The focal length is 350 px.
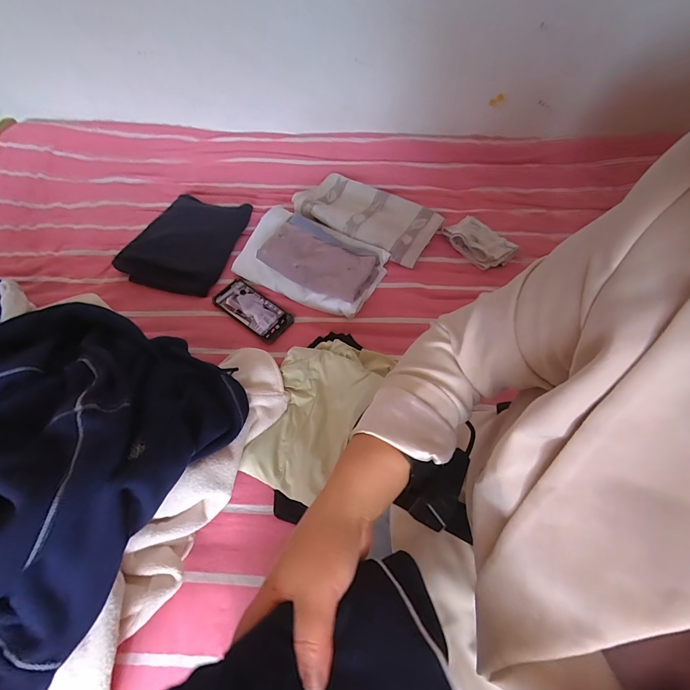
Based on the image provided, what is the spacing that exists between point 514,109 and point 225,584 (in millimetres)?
1170

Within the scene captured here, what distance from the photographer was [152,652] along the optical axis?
1.442 feet

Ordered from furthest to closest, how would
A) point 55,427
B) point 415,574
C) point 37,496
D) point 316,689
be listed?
1. point 55,427
2. point 37,496
3. point 415,574
4. point 316,689

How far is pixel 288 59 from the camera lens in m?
0.93

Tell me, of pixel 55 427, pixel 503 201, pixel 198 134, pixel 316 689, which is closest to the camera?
pixel 316 689

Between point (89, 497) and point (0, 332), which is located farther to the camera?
point (0, 332)

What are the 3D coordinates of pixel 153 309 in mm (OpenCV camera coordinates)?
(-405, -74, 733)

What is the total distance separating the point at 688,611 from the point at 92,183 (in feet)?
4.39

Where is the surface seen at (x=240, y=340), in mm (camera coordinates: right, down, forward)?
(-206, -8, 679)

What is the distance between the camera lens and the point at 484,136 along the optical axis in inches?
37.71

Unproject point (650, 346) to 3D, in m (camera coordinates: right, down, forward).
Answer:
(0.124, 0.001, 0.141)

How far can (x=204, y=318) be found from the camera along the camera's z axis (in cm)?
70.1

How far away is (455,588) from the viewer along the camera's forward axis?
333mm

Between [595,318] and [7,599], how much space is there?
1.786 ft

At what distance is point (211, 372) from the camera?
20.33 inches

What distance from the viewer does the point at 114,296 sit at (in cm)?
74.3

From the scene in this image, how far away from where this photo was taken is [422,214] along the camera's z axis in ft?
2.68

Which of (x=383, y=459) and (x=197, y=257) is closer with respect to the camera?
(x=383, y=459)

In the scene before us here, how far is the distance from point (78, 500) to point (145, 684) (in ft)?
1.00

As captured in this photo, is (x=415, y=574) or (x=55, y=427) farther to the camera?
(x=55, y=427)

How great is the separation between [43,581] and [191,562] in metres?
0.20

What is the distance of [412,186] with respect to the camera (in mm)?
916

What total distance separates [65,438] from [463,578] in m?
0.42
